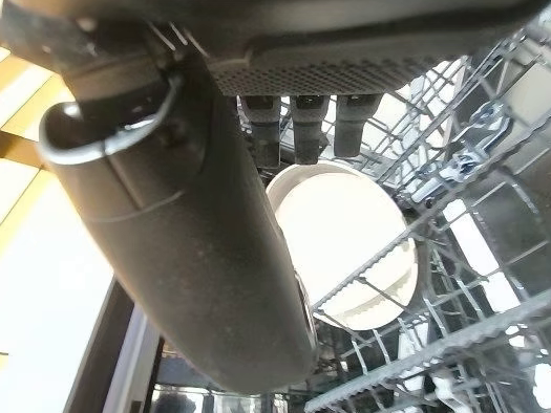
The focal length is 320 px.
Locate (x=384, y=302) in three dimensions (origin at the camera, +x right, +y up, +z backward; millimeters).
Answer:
(115, -101, -329)

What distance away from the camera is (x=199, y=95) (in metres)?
0.052

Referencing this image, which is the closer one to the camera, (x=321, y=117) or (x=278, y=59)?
(x=278, y=59)

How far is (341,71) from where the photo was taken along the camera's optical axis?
67 millimetres

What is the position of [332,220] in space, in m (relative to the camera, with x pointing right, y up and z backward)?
(0.070, -0.017, -0.387)

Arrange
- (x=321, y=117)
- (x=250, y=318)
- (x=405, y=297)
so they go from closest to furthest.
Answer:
(x=250, y=318), (x=321, y=117), (x=405, y=297)

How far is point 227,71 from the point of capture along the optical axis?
0.213ft

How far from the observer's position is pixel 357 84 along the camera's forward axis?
73 millimetres

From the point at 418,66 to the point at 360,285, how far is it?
310mm

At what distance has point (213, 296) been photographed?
0.066m

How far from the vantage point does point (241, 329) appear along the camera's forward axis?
0.074 metres

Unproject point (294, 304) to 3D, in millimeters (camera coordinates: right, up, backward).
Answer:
(5, -26, -82)

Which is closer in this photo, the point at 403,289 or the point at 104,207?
the point at 104,207

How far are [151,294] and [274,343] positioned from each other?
0.034 metres

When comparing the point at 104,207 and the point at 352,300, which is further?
the point at 352,300

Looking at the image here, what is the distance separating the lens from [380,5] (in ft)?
0.151

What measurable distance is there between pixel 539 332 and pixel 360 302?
15.2 cm

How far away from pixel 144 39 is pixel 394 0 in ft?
0.117

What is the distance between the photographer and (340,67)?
2.55 inches

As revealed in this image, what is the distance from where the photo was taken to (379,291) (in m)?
0.317

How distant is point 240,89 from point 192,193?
37mm

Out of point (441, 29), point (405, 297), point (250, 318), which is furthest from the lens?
point (405, 297)

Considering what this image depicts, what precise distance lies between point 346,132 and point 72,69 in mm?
121
